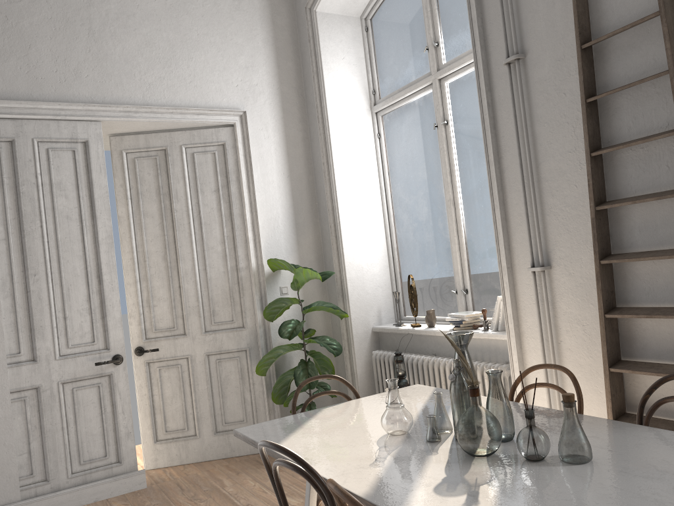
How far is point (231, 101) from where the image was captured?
5016 mm

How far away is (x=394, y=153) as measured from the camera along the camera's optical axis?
512cm

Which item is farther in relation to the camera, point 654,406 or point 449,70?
point 449,70

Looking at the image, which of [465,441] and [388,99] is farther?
[388,99]

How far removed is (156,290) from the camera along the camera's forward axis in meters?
4.92

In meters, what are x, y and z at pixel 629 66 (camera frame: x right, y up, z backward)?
(1.34, 0.87, -2.67)

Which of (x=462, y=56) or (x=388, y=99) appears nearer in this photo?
(x=462, y=56)

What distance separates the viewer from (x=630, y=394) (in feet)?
9.22

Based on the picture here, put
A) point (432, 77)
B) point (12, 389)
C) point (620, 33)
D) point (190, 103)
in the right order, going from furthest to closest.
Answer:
1. point (190, 103)
2. point (432, 77)
3. point (12, 389)
4. point (620, 33)

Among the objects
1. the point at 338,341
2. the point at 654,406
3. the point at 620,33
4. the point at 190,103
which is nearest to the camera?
the point at 654,406

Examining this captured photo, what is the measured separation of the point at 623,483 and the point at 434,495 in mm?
533

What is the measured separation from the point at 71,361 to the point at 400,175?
301 centimetres

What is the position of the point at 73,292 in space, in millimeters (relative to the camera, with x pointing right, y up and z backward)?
(-1956, -253, -4330)

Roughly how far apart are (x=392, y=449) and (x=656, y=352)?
1.38m

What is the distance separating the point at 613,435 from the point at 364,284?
316cm

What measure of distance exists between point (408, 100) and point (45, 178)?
2.89m

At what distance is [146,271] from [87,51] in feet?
5.82

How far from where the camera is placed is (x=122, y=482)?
14.2 ft

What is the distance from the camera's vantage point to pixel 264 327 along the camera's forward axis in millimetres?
5000

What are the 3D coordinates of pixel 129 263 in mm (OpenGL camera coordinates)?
(-1733, -49, -4886)

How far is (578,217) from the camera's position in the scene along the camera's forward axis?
2.97 meters

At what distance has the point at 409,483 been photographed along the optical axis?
183 centimetres

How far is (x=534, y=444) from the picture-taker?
188 cm
